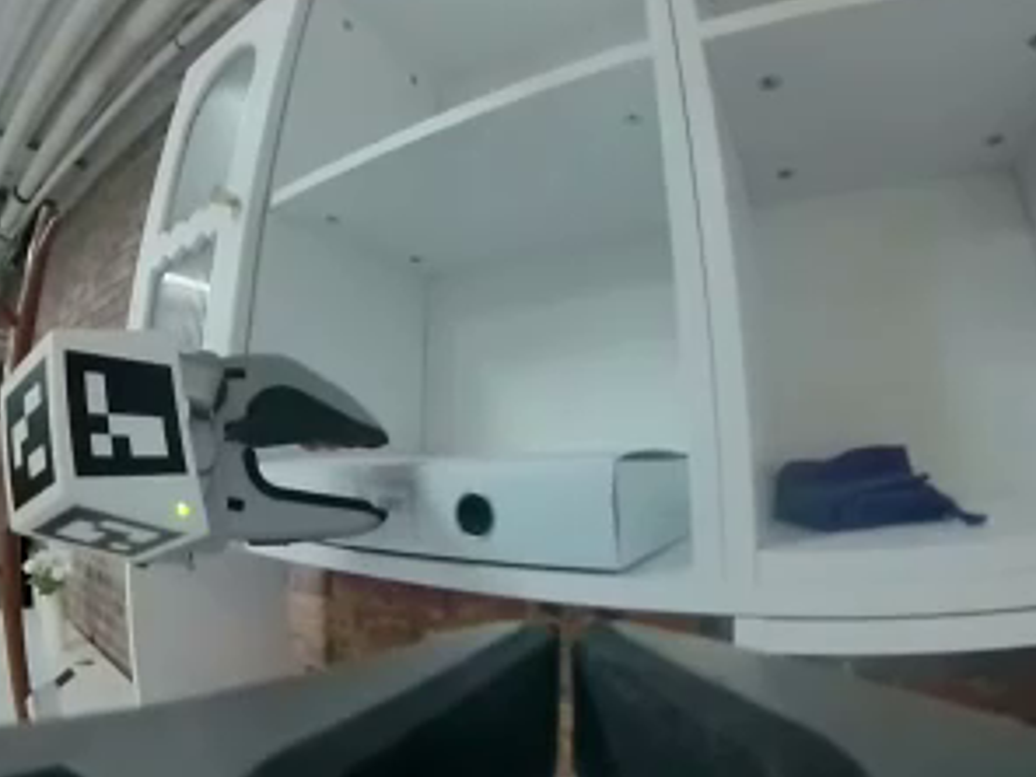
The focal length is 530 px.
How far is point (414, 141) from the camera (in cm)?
38.3
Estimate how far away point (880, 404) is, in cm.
40.4
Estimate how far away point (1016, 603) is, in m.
0.174
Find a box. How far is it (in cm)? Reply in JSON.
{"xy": [589, 512], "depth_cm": 26.5}
